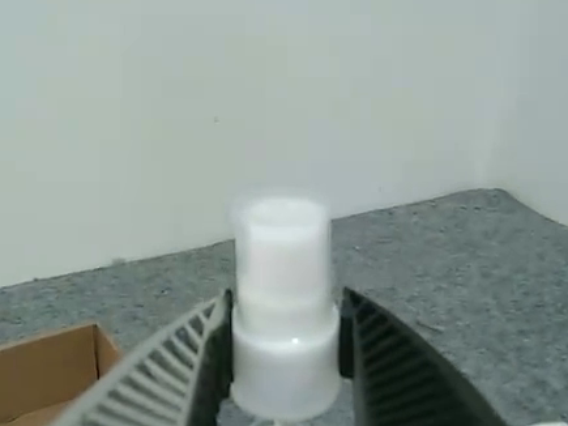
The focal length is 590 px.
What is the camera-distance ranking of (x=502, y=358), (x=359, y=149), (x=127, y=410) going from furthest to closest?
(x=359, y=149), (x=502, y=358), (x=127, y=410)

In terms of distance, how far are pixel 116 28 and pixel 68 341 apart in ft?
0.945

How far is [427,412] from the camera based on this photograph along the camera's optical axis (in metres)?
0.091

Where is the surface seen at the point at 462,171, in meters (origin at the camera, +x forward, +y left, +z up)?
(0.834, -0.257, 0.059)

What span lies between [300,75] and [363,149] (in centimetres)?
13.8

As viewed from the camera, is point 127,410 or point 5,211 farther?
point 5,211

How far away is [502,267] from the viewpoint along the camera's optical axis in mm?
666

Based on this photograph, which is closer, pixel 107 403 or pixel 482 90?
pixel 107 403

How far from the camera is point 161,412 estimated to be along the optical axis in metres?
0.092

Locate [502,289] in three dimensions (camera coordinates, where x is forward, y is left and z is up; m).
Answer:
(0.626, -0.235, -0.082)

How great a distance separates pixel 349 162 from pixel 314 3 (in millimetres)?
202

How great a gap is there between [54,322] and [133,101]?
0.733 feet

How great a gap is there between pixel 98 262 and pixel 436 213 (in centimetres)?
42.9

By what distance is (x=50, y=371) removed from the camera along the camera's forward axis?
45.2 cm

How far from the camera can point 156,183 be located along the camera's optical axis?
63.5cm

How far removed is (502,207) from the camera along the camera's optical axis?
2.649 feet

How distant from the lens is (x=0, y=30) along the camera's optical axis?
0.518m

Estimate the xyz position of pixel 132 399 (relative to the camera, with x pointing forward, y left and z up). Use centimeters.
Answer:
(9.4, 2.4, -2.9)

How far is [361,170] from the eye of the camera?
2.456 feet

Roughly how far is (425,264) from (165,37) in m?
0.368

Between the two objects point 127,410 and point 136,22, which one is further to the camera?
point 136,22

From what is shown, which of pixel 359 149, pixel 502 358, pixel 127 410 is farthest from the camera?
pixel 359 149

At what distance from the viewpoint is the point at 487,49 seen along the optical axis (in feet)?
2.464
